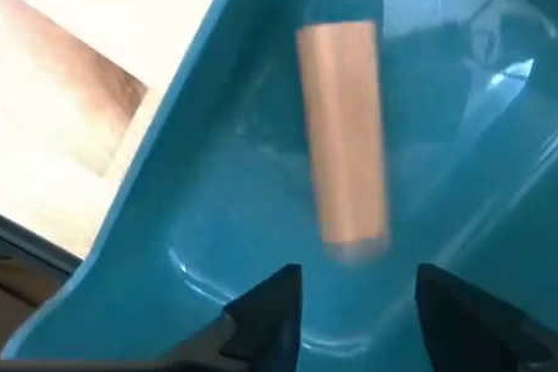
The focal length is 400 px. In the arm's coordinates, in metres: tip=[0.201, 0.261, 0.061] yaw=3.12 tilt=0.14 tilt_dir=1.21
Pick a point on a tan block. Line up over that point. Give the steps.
Tan block: at (345, 131)
Spot straight below the gripper: (360, 203)
Error right in the image ≈ -0.007 m
Error up in the image ≈ 0.027 m
Image right, in the arm's axes = (cos(yaw), sin(yaw)) = (cos(3.12), sin(3.12)) = (-1.000, 0.022)
Image up, in the arm's axes = (-sin(yaw), cos(yaw)) = (-0.022, -1.000)
Move = error right × image right + error up × image up = -0.007 × (-1.000, 0.022) + 0.027 × (-0.022, -1.000) = (0.006, -0.027) m
Target = tip + move = (0.201, 0.261) + (0.006, -0.027) = (0.207, 0.234) m
Length of the move = √(0.006² + (-0.027)²) = 0.028 m
Already lined up (within 0.02 m)? 0.028 ≥ 0.02, so no
